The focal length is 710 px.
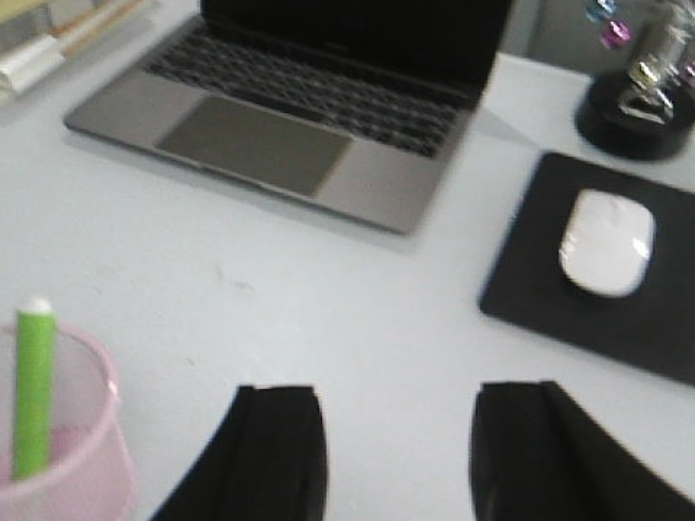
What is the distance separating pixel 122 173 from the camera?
1.836 feet

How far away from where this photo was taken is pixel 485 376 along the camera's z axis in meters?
0.457

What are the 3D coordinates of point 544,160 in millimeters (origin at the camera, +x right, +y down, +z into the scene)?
(170, -86, 607)

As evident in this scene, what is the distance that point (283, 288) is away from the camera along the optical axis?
0.493 meters

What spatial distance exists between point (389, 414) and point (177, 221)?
21.5cm

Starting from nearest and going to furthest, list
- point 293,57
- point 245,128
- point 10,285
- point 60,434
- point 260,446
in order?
1. point 260,446
2. point 60,434
3. point 10,285
4. point 245,128
5. point 293,57

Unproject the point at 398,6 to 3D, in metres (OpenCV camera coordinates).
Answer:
(0.046, -0.230, 0.643)

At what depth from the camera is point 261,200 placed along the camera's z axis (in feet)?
1.804

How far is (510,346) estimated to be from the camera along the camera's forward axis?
0.473 meters

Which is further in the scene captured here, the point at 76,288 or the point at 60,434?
the point at 76,288

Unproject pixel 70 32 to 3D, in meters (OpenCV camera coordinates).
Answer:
(-0.240, -0.198, 0.632)

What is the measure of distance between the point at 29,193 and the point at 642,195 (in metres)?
0.480

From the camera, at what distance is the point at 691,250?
1.788ft

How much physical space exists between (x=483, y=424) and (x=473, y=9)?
579 mm

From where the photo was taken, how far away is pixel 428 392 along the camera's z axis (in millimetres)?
445

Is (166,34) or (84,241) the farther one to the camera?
(166,34)

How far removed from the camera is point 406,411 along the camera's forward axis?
0.435 metres

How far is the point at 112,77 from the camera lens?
2.123ft

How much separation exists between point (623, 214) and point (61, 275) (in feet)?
1.324

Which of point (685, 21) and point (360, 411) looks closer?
point (360, 411)

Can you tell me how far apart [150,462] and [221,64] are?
386 millimetres

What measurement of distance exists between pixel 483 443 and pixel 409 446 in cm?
32.8

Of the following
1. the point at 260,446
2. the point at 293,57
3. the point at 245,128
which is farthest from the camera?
the point at 293,57
